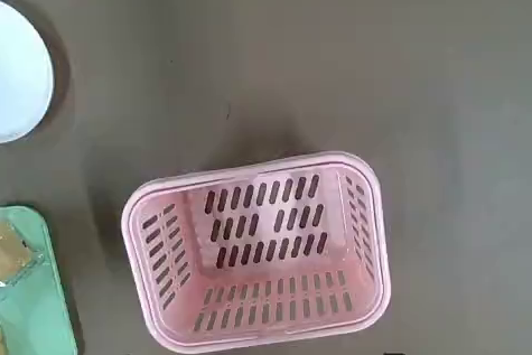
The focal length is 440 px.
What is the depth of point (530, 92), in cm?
56.1
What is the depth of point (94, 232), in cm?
62.3
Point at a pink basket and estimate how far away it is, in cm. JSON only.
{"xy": [255, 254], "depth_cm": 62.5}
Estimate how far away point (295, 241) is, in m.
0.62
